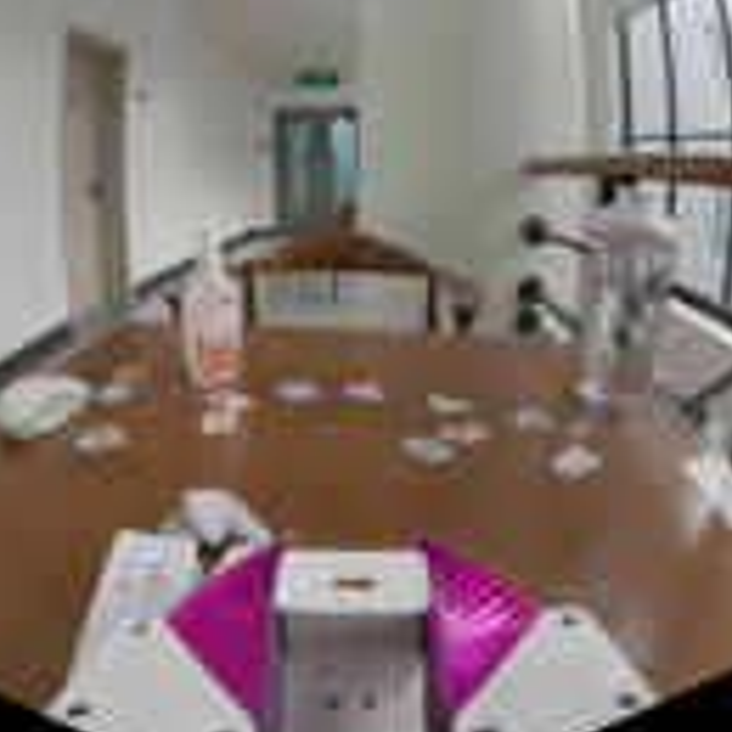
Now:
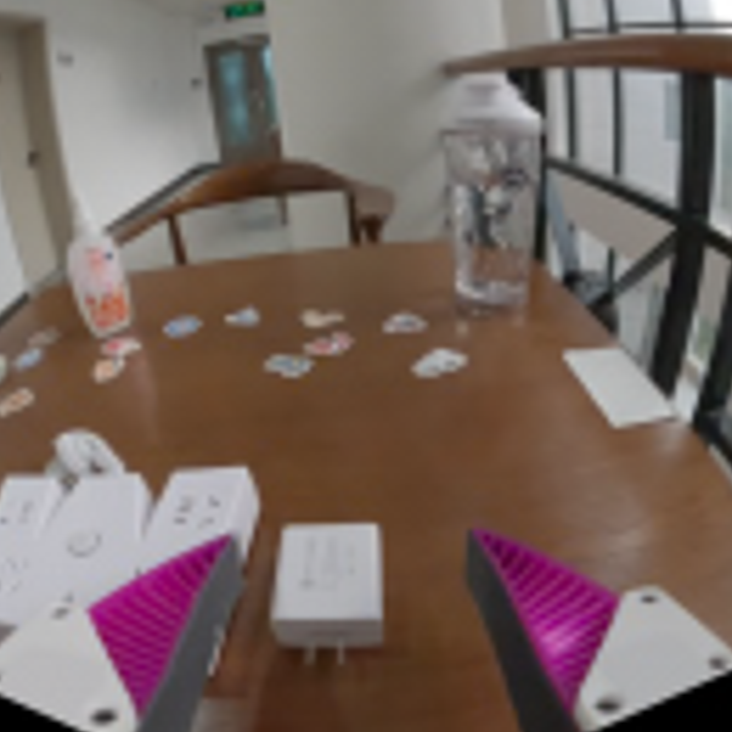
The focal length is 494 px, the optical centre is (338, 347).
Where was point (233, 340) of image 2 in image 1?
[359, 414]
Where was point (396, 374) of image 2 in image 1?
[539, 470]
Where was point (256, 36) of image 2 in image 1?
[326, 108]
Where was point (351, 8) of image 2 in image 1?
[448, 93]
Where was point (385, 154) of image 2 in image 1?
[463, 246]
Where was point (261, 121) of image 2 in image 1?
[322, 195]
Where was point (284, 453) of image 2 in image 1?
[445, 540]
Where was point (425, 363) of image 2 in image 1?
[562, 461]
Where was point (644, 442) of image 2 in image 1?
out of view
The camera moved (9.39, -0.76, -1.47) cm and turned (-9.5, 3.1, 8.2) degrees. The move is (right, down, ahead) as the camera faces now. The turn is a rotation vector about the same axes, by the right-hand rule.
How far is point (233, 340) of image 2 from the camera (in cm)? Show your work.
Same point in image 1: (359, 414)
Lens distortion: small
With the camera's turn undone = (359, 414) rotated by (9.5, -3.1, -8.2) degrees = (336, 330)
Disparity in x = 336 - 233 = 103 px
Pixels from centre = 336 - 338 = -2 px
Depth = (focal length · move right - pixels from centre · move ahead) / disparity = (494 · 9.39 - (-2) · (-1.47)) / 103 = (4638.66 - 2.94) / 103 = 4635.72 / 103 = 45.0 cm
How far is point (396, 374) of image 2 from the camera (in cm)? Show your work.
Same point in image 1: (539, 470)
Lens distortion: too large to triangulate
Depth by eye ≈ 37.2 cm
